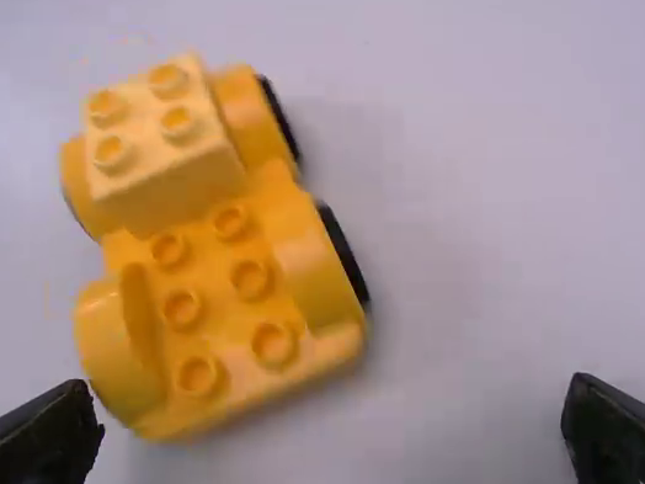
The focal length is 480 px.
Where along the depth axis is the light yellow block at (165, 142), counting from the camera?
a: 10.8 centimeters
b: 20.7 centimeters
a
Which sits in front relative to the camera, point (171, 478) or point (241, 35)?
a: point (241, 35)
b: point (171, 478)
b
Along the viewing direction, how far away is point (74, 235)?
a: 7.1 centimeters
b: 3.3 centimeters
c: 33.5 centimeters
d: 15.4 centimeters
d
Which one's nearer, point (323, 80) or point (126, 373)?
a: point (126, 373)
b: point (323, 80)
a
Tell me the distance from the camera to point (544, 373).
a: 16.0 centimeters
b: 10.6 centimeters
b
How far off is the light yellow block at (165, 142) from point (171, 478)?
a: 15.2 centimeters
b: 7.7 centimeters
c: 29.8 centimeters
d: 58.5 centimeters
b
camera to point (490, 287) distance pls
a: 11.7 centimeters
b: 25.3 centimeters
a
